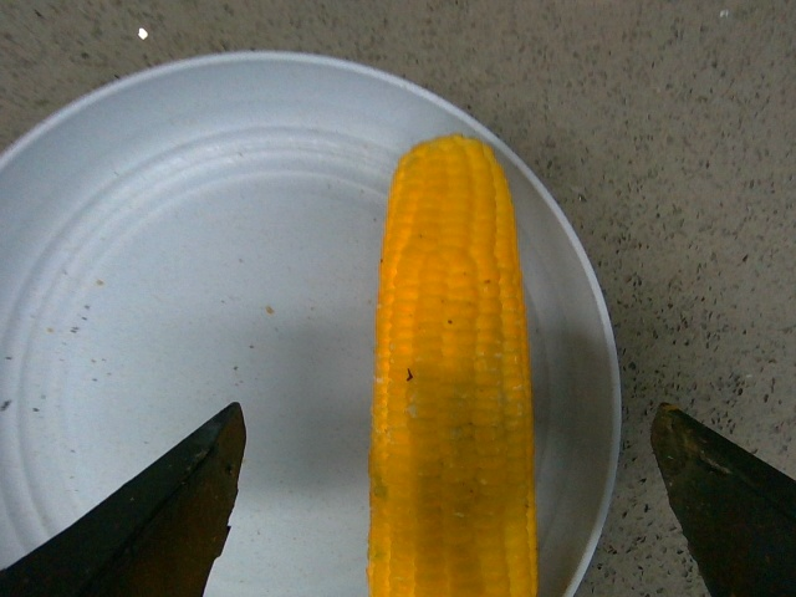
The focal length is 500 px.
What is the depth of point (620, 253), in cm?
19.2
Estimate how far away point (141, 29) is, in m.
0.19
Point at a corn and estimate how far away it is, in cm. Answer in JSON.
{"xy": [452, 432], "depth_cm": 12.8}
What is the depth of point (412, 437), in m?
0.13
